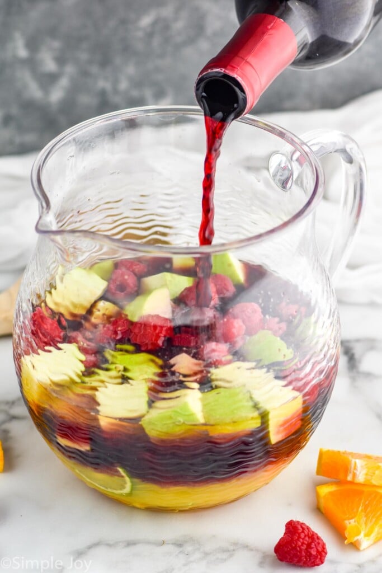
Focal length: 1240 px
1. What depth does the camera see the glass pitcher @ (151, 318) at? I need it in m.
0.638 meters
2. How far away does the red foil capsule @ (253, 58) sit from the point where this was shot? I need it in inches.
24.9 inches
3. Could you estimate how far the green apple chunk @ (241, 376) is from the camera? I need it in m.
0.627 meters
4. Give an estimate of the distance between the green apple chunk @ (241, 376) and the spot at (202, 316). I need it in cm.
3.7 centimeters
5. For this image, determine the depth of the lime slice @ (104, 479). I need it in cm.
66.7 centimeters
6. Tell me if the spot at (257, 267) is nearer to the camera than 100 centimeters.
yes
